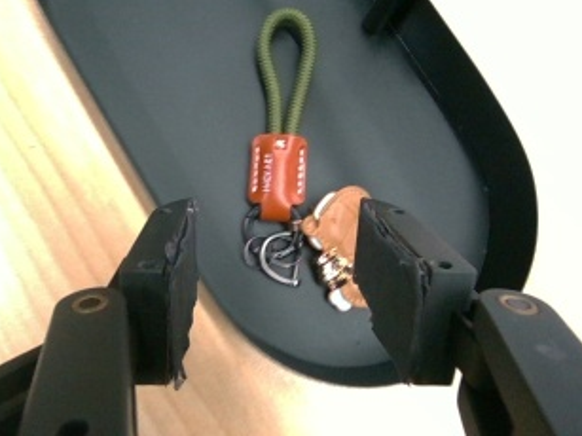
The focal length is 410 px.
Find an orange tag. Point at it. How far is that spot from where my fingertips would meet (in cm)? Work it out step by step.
Where the fingertips would meet: pixel (274, 232), depth: about 11.2 cm
Orange tag: pixel (277, 175), depth: about 18.8 cm
Ahead = object depth - fingertip depth = 18.8 - 11.2 = 7.6 cm
Right of the fingertips: about 0.7 cm
Down from the fingertips: about -2.1 cm
Total distance = sqrt(ahead^2 + right^2 + down^2) = sqrt(7.6^2 + 0.7^2 + (-2.1)^2) = 7.9 cm
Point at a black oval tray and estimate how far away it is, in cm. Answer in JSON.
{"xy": [408, 131], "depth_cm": 20.9}
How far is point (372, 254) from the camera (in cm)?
9.2
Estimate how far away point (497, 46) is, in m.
0.222
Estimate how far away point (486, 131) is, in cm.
19.5
